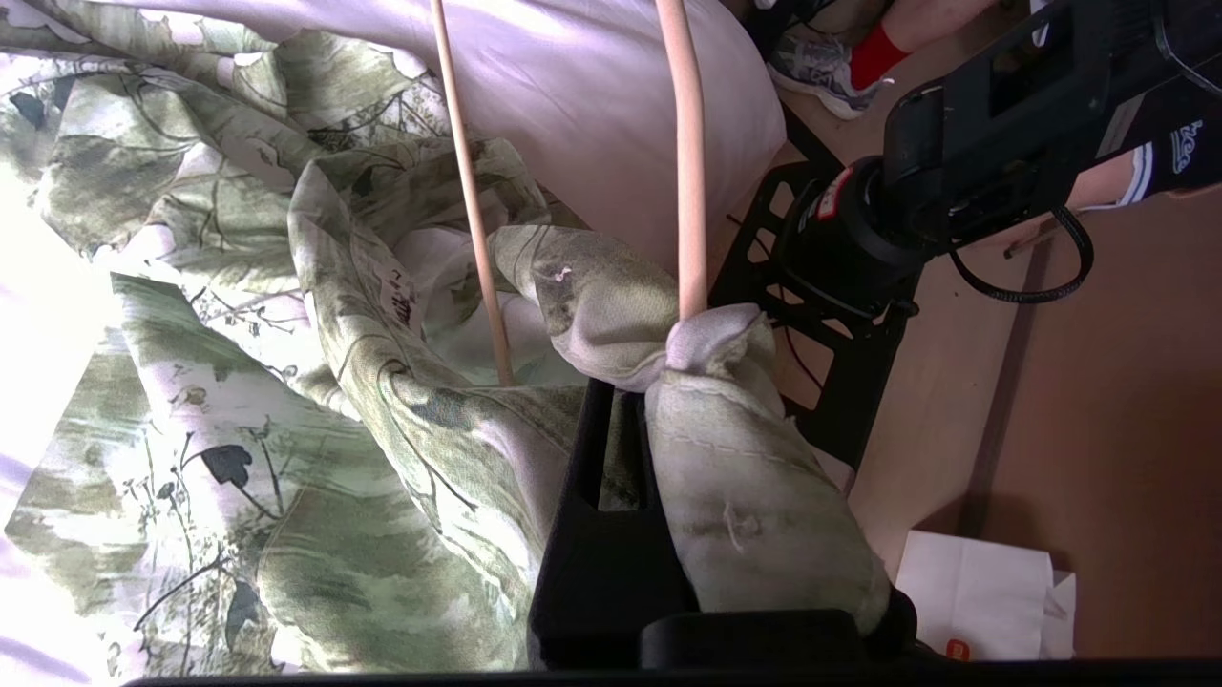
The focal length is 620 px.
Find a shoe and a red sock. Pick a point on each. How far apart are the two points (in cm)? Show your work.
Shoe: at (808, 63), depth ≈ 130.6 cm
Red sock: at (875, 55), depth ≈ 121.0 cm
Gap in the image plane ≈ 10.8 cm
Depth gap = 130.6 - 121.0 = 9.6 cm
Straight-line distance = √(gap in the image plane² + depth gap²) = √(10.8² + 9.6²) = 14.4 cm
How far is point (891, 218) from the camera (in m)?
0.397
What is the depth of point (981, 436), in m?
1.355
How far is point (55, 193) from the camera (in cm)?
28.4
